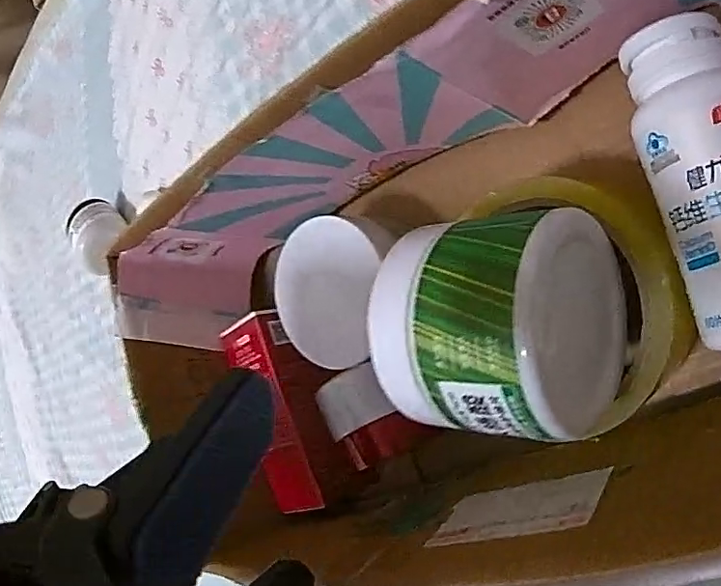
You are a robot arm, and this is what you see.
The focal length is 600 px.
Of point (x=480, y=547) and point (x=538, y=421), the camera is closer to point (x=538, y=421).
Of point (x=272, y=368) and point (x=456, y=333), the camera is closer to point (x=456, y=333).
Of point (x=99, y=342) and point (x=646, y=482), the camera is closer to point (x=646, y=482).
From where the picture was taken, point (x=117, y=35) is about 52.6 centimetres away.
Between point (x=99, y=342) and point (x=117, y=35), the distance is 30.1 centimetres.
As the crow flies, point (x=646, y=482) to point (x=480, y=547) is 5.9 centimetres.
